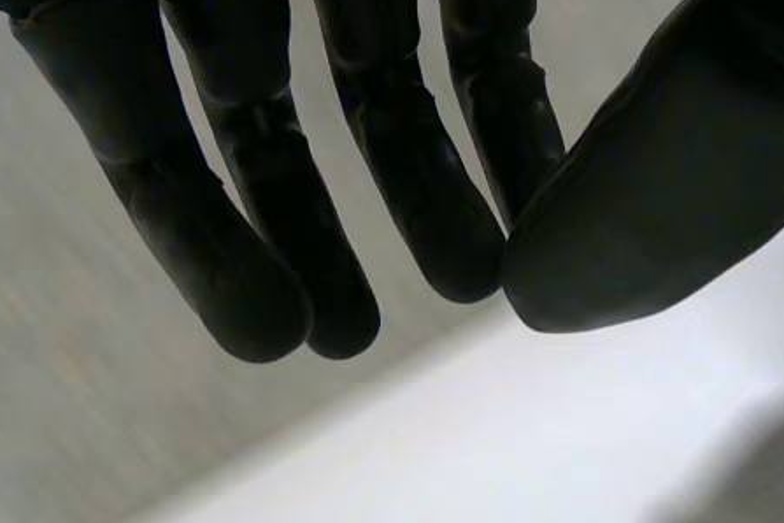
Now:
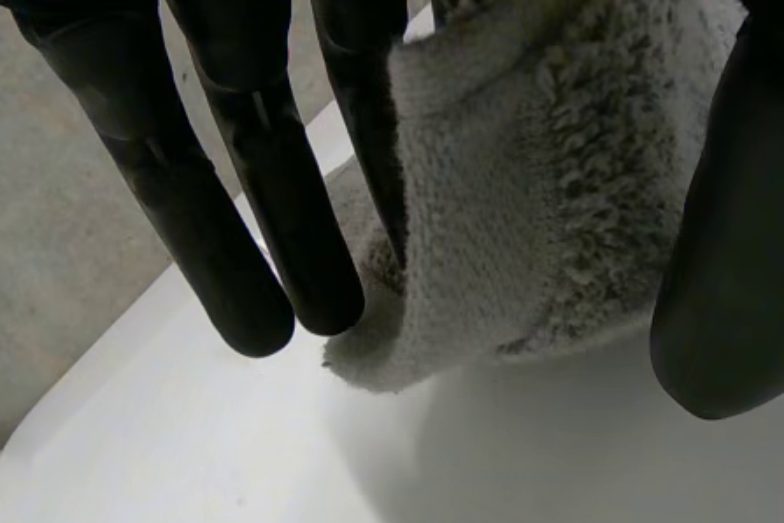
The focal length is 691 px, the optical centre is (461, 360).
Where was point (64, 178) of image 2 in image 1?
[63, 423]
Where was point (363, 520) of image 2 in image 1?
out of view
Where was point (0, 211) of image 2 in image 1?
out of view
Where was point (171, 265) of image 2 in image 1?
out of view
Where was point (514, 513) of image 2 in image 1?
out of view
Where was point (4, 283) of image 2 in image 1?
out of view
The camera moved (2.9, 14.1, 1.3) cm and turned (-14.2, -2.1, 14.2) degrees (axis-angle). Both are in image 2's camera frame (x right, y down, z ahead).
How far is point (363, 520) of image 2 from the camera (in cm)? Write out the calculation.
Same point in image 1: out of view, so can't triangulate
Depth ≈ 19.7 cm
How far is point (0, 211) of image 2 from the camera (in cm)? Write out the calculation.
Same point in image 1: out of view, so can't triangulate
Depth ≈ 56.4 cm
